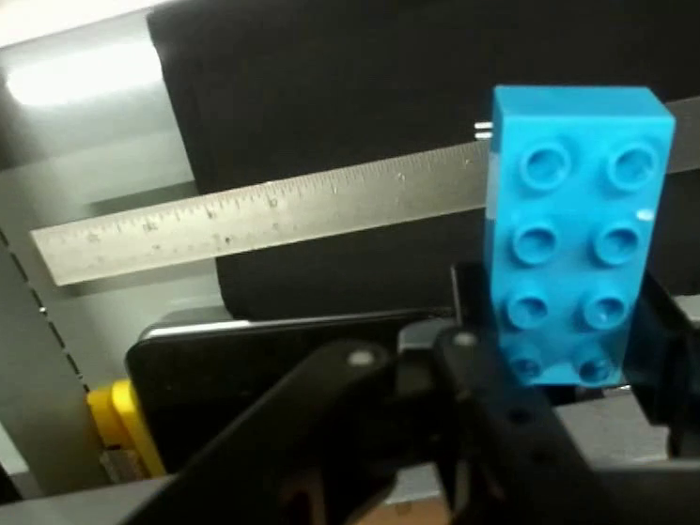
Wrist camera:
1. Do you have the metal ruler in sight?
yes
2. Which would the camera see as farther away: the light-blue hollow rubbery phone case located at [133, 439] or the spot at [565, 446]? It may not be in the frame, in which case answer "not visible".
not visible
